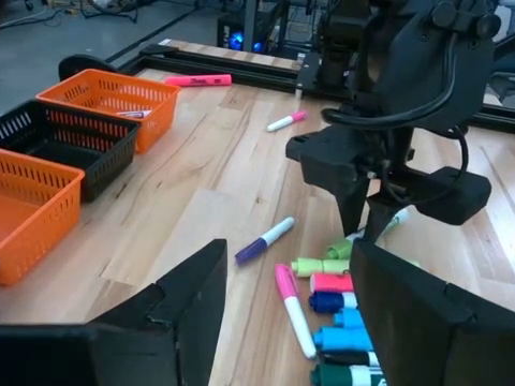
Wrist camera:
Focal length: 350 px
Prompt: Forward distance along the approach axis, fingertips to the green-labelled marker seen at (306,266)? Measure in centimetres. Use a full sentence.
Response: For the fingertips to be even with the green-labelled marker seen at (306,266), the arm must advance 19.1 centimetres.

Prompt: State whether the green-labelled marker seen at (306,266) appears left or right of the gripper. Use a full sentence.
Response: With respect to the fingers, the green-labelled marker seen at (306,266) is located on the right.

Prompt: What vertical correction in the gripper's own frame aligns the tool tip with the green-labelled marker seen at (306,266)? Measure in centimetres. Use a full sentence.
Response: For the arm to point straight at the green-labelled marker seen at (306,266), its up/down shift in the gripper's own frame is 12.0 centimetres down.

